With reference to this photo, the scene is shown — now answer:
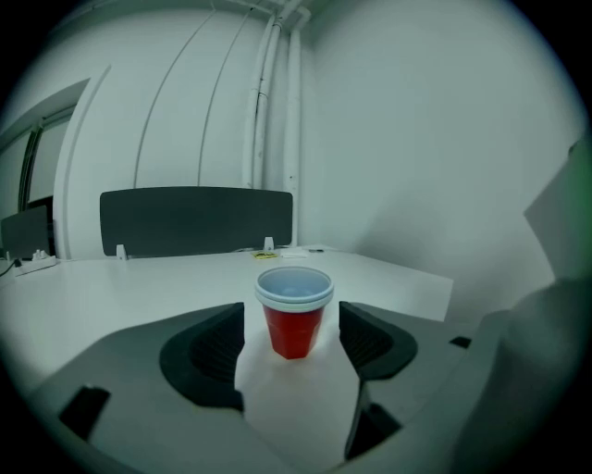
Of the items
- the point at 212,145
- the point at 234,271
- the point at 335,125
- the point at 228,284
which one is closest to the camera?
the point at 228,284

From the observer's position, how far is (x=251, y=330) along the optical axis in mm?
160

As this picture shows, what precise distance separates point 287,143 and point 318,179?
30.3 cm

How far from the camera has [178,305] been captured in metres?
0.18

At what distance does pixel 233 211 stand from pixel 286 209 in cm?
22.3

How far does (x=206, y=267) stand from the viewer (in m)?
0.37

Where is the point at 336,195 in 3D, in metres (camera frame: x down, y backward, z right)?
(-0.238, -0.762, 0.226)

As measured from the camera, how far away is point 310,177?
80.8cm

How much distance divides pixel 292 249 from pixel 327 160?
59.8 cm

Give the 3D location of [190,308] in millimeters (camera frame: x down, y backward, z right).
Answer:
(118, -182, -176)

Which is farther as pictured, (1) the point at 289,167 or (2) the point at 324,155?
(2) the point at 324,155

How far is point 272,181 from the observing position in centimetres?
69.3

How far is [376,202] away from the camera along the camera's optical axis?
0.56m

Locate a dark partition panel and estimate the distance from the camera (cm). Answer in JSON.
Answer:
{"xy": [193, 223], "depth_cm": 44.0}

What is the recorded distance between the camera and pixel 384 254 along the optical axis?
0.55 m

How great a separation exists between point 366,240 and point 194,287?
66.8 cm

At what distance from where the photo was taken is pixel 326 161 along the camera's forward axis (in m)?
0.80

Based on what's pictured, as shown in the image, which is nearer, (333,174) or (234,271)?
(234,271)
